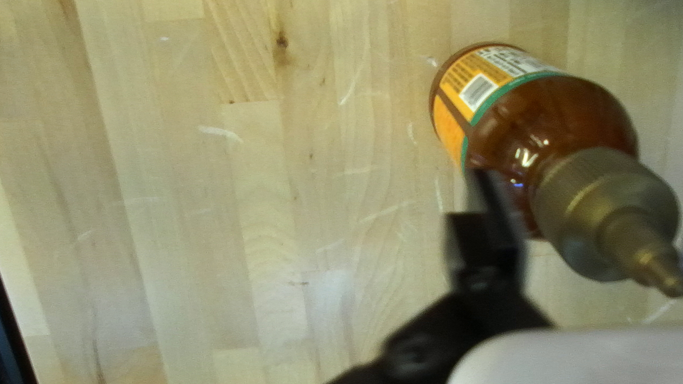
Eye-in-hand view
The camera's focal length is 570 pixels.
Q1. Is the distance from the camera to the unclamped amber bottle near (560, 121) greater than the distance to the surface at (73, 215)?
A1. no

